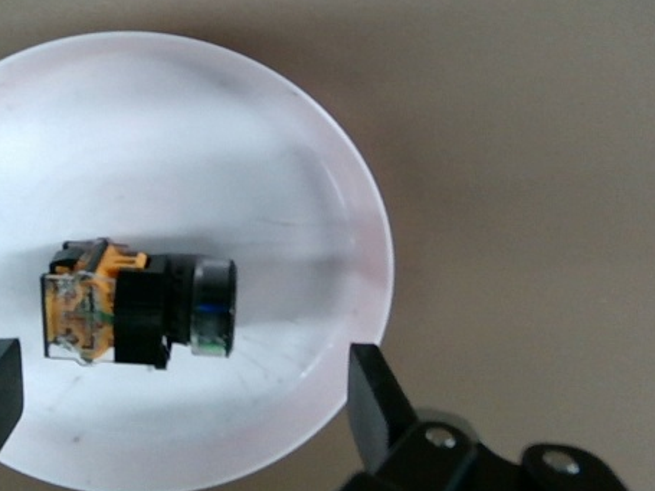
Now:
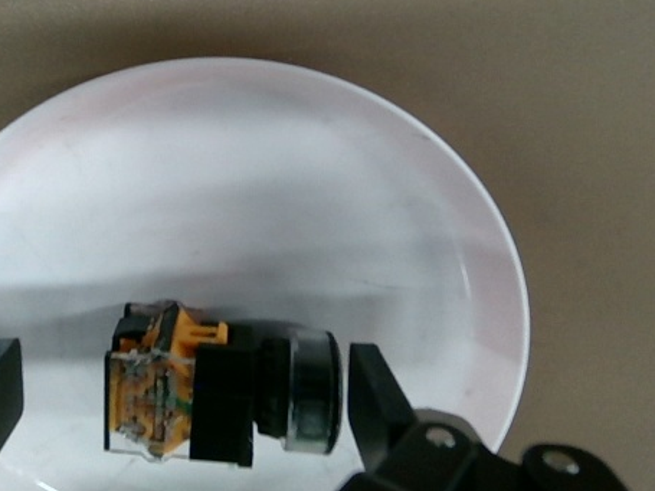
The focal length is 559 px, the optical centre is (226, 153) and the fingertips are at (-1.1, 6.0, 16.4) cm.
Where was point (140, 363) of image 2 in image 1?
[70, 283]
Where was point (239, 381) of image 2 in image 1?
[152, 297]
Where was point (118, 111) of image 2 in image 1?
[50, 78]
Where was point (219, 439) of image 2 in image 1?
[138, 346]
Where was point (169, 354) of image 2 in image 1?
[93, 275]
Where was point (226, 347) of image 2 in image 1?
[143, 270]
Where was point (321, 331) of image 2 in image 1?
[225, 259]
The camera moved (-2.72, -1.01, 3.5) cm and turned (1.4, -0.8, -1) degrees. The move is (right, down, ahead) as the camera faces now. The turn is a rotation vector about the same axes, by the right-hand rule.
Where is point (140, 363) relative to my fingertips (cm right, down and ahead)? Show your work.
Same point in image 1: (70, 283)
Lens distortion: small
Without the rotation = (70, 283) rotated by (-1.4, 0.8, 1) degrees = (75, 294)
Parallax in y = 294 - 363 = -69 px
Pixels from centre = 294 - 153 = 141 px
Depth = (focal length × move down - pixels from centre × move ahead) / parallax = (559 × (-1.01) - 141 × 3.5) / (-69) = (-564.59 - 493.5) / (-69) = -1058.09 / (-69) = 15.3 cm
Right of the camera = (x - centre x) × depth / focal length = (140 - 226) × 15.3 / 559 = -2.4 cm
Down from the camera = (y - centre y) × depth / focal length = (363 - 153) × 15.3 / 559 = 5.7 cm
Offset = (right, down, depth) - fingertips = (-2.4, 5.7, 15.3) - (-1.1, 6.0, 16.4) = (-1.3, -0.3, -1.1) cm
Between the fingers? yes
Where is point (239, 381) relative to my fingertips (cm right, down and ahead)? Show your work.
Same point in image 1: (152, 297)
Lens distortion: small
Without the rotation = (152, 297) rotated by (-1.4, 0.8, 1) degrees = (157, 310)
Parallax in x = 157 - 239 = -82 px
Pixels from centre = 157 - 226 = -69 px
Depth = (focal length × move right - pixels from centre × move ahead) / parallax = (559 × (-2.72) - (-69) × 3.5) / (-82) = (-1520.48 - (-241.5)) / (-82) = -1278.98 / (-82) = 15.6 cm
Right of the camera = (x - centre x) × depth / focal length = (239 - 226) × 15.6 / 559 = 0.4 cm
Down from the camera = (y - centre y) × depth / focal length = (381 - 153) × 15.6 / 559 = 6.4 cm
Offset = (right, down, depth) - fingertips = (0.4, 6.4, 15.6) - (-1.1, 6.0, 16.4) = (1.5, 0.4, -0.8) cm
Between the fingers? yes
